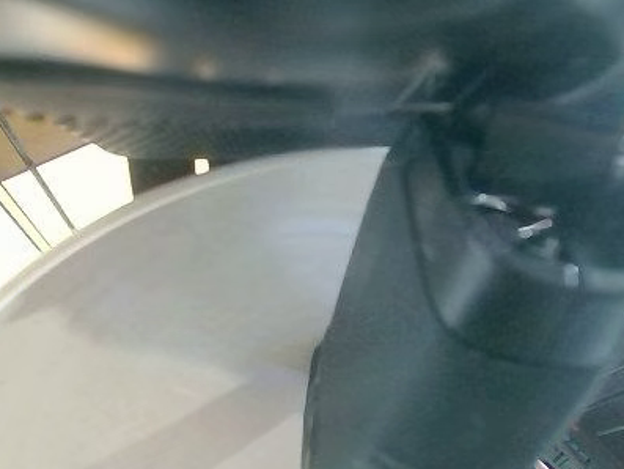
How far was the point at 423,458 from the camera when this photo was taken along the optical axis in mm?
77

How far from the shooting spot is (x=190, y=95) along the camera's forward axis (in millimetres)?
55

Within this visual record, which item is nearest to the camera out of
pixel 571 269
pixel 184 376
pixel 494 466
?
pixel 571 269

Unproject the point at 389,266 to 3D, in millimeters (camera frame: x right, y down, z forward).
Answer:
(11, 5, 68)

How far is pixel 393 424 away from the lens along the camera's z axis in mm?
76

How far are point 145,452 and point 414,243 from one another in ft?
0.339

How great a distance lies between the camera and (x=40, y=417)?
10.2 cm

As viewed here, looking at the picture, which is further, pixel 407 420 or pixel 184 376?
pixel 184 376

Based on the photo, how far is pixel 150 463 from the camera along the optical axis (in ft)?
0.410

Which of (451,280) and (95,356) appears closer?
(451,280)

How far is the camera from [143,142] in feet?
0.239

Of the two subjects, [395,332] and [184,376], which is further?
[184,376]

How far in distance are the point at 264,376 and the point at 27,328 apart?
0.059 meters

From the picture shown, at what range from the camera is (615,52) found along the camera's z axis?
57 millimetres

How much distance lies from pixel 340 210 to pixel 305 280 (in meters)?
0.022

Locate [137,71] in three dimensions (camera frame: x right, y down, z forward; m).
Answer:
(-0.017, -0.016, 0.050)

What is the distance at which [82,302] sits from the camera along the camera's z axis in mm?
90

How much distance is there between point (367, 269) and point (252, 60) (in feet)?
0.113

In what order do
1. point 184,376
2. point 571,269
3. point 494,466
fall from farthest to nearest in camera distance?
1. point 184,376
2. point 494,466
3. point 571,269

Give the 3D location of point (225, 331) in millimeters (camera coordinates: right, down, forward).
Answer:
(-21, 23, 113)

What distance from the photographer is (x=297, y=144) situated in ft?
0.255

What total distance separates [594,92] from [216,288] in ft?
0.249
